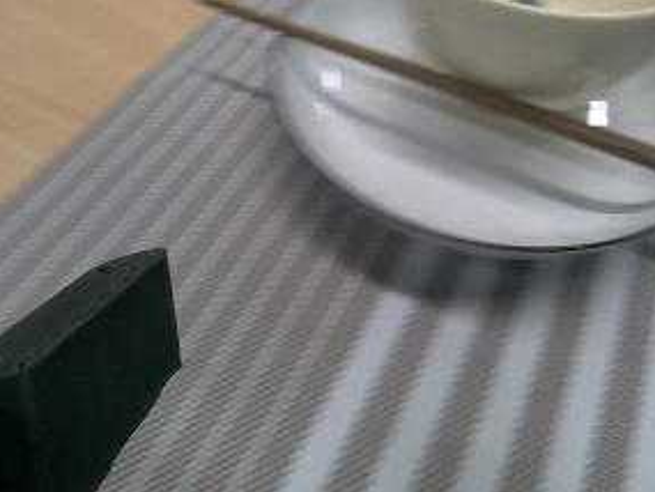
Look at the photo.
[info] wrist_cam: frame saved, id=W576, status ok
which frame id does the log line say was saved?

the saved frame id is W576.

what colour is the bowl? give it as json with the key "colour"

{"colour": "cream"}

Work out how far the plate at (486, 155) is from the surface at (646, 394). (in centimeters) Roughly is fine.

10

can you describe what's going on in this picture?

a pale bowl sits on a white plate with a dark rim, and a thin brown stick that looks like a chopstick lies across the plate. they're on a striped grey and white placemat, with a bit of light wood showing in the top left corner. a dark gripper finger pokes in from the lower left.

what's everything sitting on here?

a striped placemat on a table

